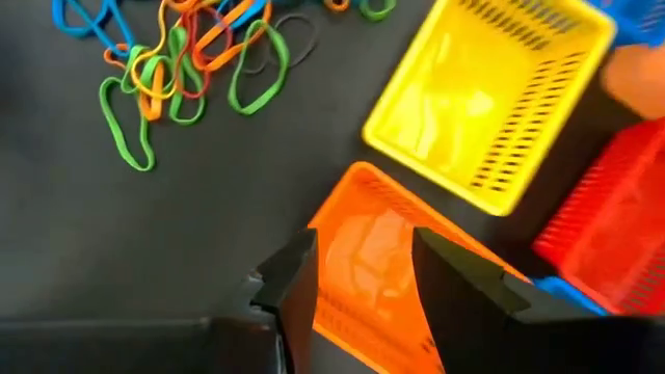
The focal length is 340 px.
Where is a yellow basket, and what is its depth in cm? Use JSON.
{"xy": [483, 91], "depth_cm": 27.8}
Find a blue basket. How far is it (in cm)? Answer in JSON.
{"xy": [572, 292], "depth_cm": 23.6}
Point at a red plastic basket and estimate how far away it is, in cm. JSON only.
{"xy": [606, 269], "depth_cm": 29.1}
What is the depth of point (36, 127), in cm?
27.2
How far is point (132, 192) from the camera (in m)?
0.278
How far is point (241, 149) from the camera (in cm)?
27.8
